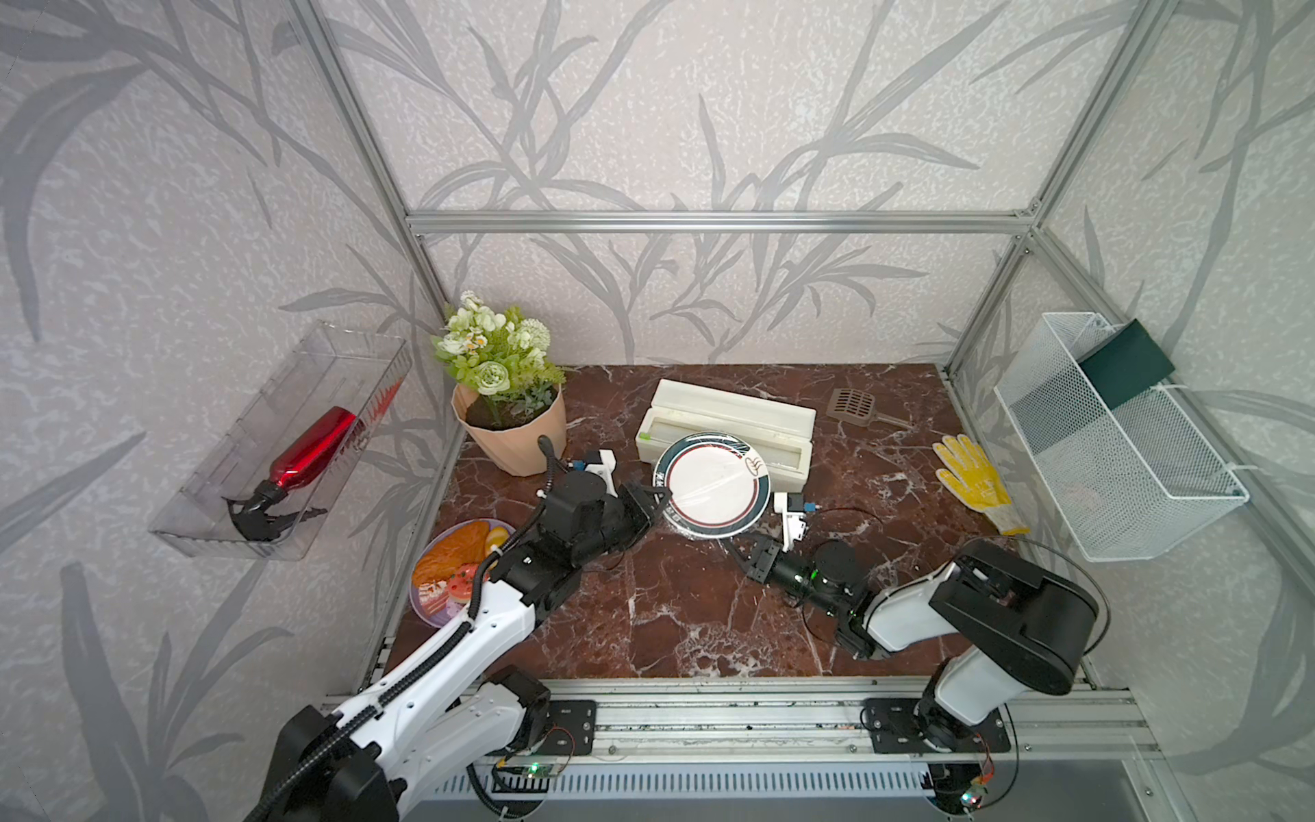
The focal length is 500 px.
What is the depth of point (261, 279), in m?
0.669
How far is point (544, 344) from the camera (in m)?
0.904
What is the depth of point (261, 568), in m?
0.675
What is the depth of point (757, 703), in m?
0.782
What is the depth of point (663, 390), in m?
1.083
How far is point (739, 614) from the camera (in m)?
0.864
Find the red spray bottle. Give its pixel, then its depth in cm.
(259, 515), 59.8 cm
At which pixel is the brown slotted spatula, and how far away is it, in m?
(854, 405), 1.127 m
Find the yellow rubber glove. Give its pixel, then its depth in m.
(967, 483), 1.016 m
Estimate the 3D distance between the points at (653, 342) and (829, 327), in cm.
42.1
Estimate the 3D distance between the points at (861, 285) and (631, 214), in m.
0.515
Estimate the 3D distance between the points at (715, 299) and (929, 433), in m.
0.558
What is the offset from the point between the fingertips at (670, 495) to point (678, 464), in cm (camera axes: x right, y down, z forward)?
1.1, -4.4, 3.4
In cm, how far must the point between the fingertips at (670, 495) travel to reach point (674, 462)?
5.9
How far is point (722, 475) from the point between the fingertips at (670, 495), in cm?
8.8
